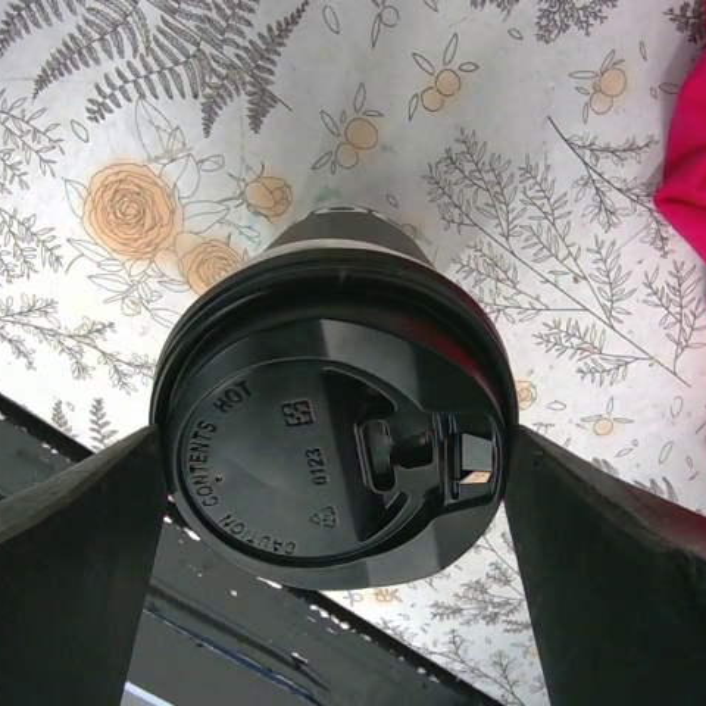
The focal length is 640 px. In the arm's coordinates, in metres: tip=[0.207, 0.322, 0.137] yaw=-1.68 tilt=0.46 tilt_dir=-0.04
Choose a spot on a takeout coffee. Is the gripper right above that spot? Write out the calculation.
Takeout coffee: pixel (297, 427)
Spot straight below the gripper: (333, 438)
Gap right in the image ≈ -0.007 m
Gap up in the image ≈ 0.007 m
Image right, in the arm's axes = (cos(yaw), sin(yaw)) = (cos(-1.68), sin(-1.68)) = (-0.109, -0.994)
Image up, in the arm's axes = (-sin(yaw), cos(yaw)) = (0.994, -0.109)
Move = gap right × image right + gap up × image up = -0.007 × (-0.109, -0.994) + 0.007 × (0.994, -0.109) = (0.008, 0.006) m
Goal = tip + move = (0.207, 0.322) + (0.008, 0.006) = (0.215, 0.328) m
Length of the move = √(0.008² + 0.006²) = 0.010 m
Lined up (within 0.02 m)? 0.010 < 0.02, so yes
